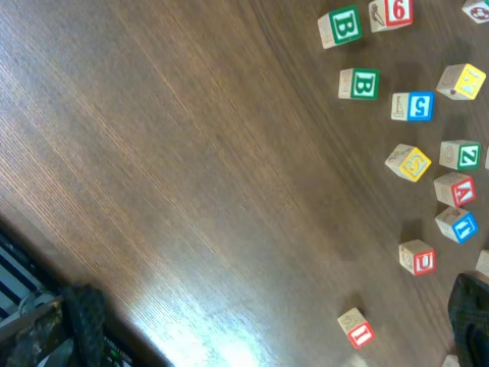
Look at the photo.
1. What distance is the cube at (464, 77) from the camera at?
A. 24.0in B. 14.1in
B.
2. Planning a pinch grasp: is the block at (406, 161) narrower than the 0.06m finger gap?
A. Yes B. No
A.
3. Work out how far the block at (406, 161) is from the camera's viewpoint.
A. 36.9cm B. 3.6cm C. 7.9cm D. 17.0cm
A.
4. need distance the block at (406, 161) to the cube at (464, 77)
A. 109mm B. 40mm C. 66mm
A.
